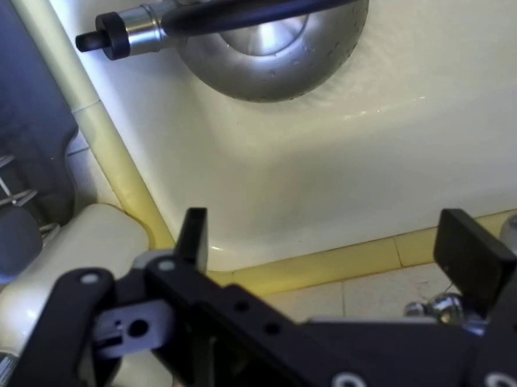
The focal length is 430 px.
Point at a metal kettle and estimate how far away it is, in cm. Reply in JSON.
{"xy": [276, 56], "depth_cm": 34.5}
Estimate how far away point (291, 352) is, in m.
0.076
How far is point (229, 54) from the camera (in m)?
0.350
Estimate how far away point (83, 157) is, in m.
0.364
